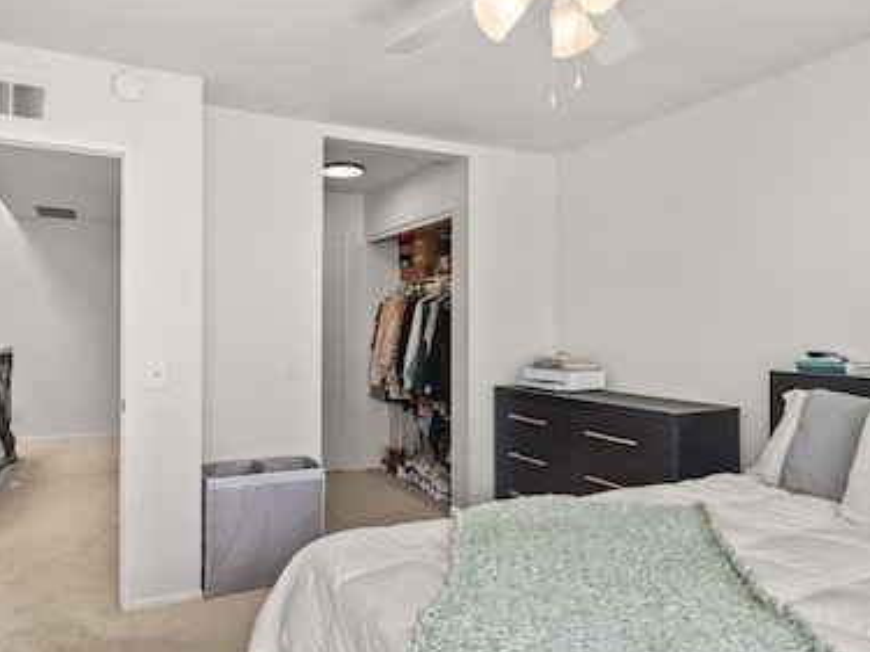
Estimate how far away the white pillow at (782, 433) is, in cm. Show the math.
Endpoints: (793, 389), (763, 483)
Real size ≈ 35.4 cm
Apparent size = sqrt((793 - 763)^2 + (483 - 389)^2) = 99 px
Focal length ≈ 650 px
Depth = focal length * real size / apparent size = 650 * 35.4 / 99 = 232.4 cm
